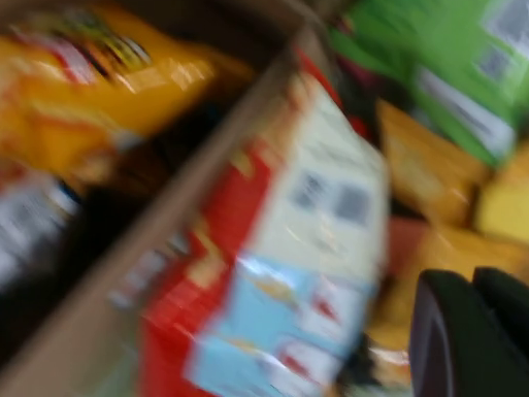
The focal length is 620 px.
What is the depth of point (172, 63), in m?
0.364
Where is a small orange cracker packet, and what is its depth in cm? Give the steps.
Pixel: (437, 177)
Endpoints: (399, 200), (439, 137)
Size in the image = sqrt((439 - 399)**2 + (200 - 137)**2) = 75 px
True size ~ 4.5 cm
Distance = focal length * true size / size in the image = 620 * 4.5 / 75 = 37.2 cm
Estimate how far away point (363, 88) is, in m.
0.388
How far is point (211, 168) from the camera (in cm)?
30.7
